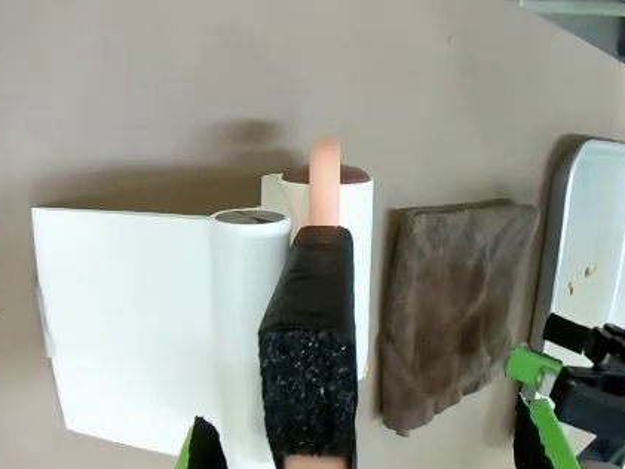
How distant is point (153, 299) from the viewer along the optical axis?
0.194m

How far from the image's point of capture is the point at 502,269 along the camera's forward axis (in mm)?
417

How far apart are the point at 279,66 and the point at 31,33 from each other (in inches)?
4.92

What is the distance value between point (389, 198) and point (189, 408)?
0.192 metres

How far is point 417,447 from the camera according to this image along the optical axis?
0.420m

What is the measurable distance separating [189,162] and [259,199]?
45mm

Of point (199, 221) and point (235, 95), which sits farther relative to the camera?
point (235, 95)

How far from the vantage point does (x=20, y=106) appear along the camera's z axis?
0.190 metres

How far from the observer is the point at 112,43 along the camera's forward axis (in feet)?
0.687

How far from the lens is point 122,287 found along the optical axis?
0.197m

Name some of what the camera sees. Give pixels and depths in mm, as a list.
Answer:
- lint roller [328,210]: 208 mm

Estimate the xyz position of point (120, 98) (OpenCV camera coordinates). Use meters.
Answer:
(-0.083, -0.059, 0.218)

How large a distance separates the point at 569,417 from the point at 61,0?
35.0 centimetres

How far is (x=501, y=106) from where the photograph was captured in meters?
0.402

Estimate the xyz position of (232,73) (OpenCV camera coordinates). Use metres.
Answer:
(-0.039, -0.078, 0.250)

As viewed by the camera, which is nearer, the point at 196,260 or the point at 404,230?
the point at 196,260

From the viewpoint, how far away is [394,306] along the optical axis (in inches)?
13.55

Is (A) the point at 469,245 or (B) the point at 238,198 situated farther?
(A) the point at 469,245
